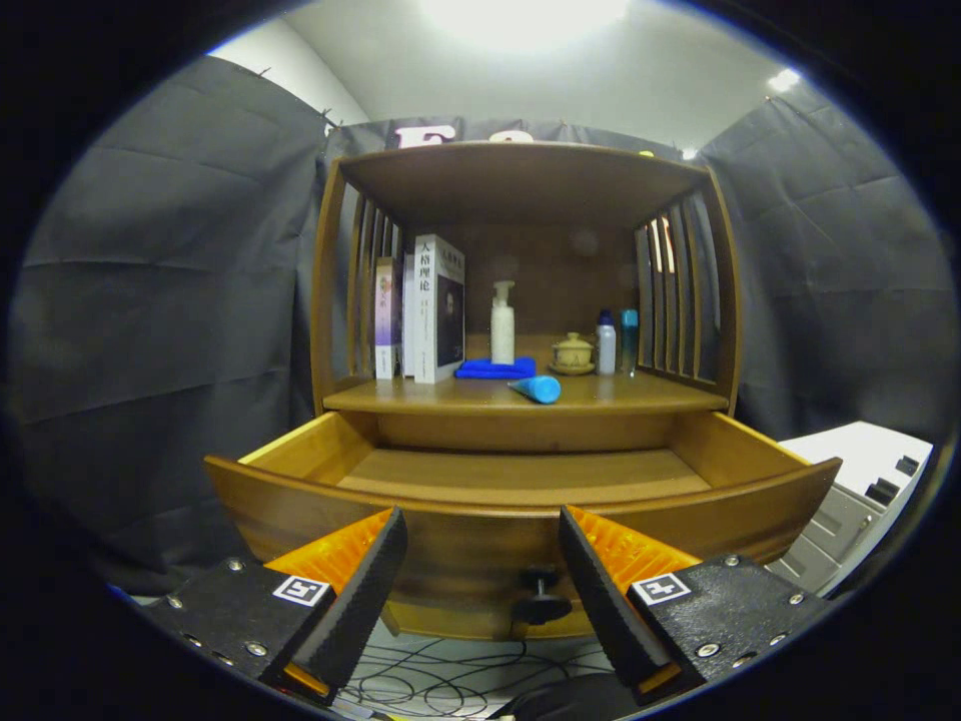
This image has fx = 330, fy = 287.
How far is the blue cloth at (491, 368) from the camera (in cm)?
57.5
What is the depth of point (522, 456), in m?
0.480
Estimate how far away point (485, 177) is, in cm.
43.8
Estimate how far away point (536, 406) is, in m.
0.365
